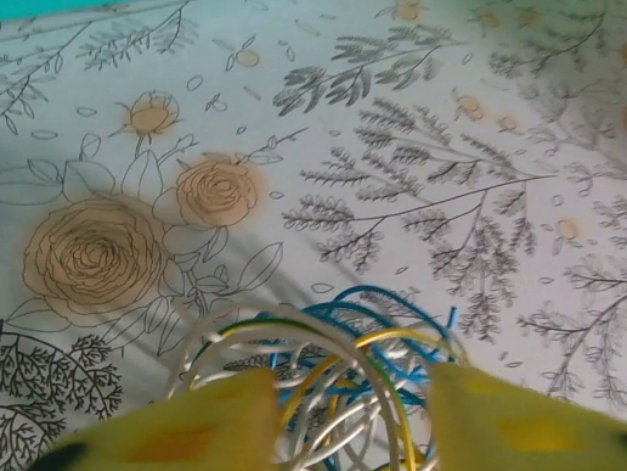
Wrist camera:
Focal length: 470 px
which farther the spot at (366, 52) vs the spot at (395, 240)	spot at (366, 52)
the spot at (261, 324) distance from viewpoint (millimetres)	131
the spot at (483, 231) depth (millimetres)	178
